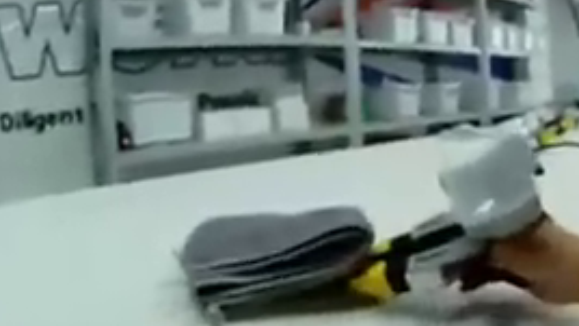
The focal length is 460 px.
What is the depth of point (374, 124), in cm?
309.0
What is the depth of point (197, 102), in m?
2.909
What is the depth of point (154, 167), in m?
2.654
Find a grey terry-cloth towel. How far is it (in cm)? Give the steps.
Location: (243, 260)
Opposite edges: (183, 267), (372, 242)
Size in pixels = √((372 - 183)² + (267 - 242)²) = 191 px
Physical size ≈ 17.4 cm
Depth = focal length × physical size / size in pixels = 460 × 17.4 / 191 = 41.9 cm
